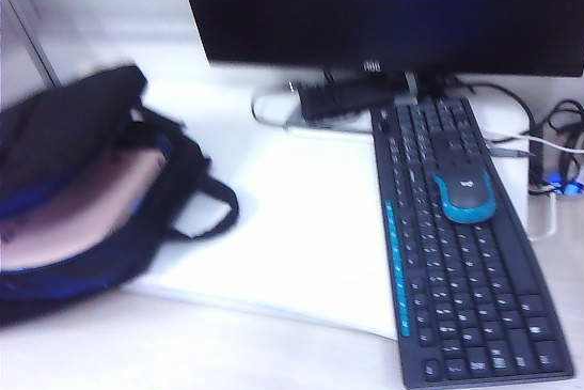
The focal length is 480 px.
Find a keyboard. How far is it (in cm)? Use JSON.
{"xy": [477, 323], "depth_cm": 44.1}
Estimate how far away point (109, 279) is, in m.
0.52
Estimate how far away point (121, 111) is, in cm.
58.3
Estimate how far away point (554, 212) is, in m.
0.61
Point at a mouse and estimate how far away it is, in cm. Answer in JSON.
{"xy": [466, 188], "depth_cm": 51.2}
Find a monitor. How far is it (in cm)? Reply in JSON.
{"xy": [371, 15], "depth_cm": 63.1}
